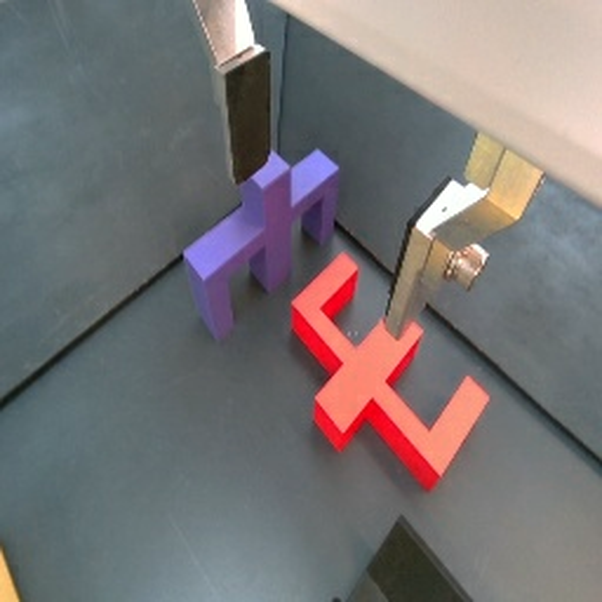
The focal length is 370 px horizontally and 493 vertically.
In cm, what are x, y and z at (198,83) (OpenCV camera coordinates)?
(-10.0, -17.4, 38.6)

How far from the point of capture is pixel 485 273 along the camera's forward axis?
12.70 inches

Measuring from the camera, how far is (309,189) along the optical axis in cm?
33.8

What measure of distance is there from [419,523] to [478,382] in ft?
0.367

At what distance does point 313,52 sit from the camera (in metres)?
0.420

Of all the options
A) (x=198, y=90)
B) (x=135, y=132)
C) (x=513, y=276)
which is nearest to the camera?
(x=513, y=276)

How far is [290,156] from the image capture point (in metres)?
0.438

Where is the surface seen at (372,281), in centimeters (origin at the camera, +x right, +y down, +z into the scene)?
(8.0, -1.7, 37.6)

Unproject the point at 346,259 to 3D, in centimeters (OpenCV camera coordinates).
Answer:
(5.0, -3.1, 34.7)

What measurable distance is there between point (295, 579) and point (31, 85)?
36.3 centimetres

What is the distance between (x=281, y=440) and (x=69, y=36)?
0.322m

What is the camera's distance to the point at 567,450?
0.966ft

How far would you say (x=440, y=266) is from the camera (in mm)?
112

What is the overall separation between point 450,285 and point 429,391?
78 mm

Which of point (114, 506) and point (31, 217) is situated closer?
point (114, 506)

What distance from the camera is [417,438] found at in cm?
26.9

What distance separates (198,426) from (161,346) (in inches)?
2.88

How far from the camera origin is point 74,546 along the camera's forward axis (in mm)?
263

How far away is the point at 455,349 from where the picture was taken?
33.8 cm

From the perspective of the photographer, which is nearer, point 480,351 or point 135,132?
point 480,351

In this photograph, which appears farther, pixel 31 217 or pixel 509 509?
pixel 31 217

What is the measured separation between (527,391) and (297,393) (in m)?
0.195

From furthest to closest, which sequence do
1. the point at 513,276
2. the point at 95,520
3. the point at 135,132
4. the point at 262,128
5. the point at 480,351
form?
the point at 135,132 → the point at 480,351 → the point at 513,276 → the point at 95,520 → the point at 262,128
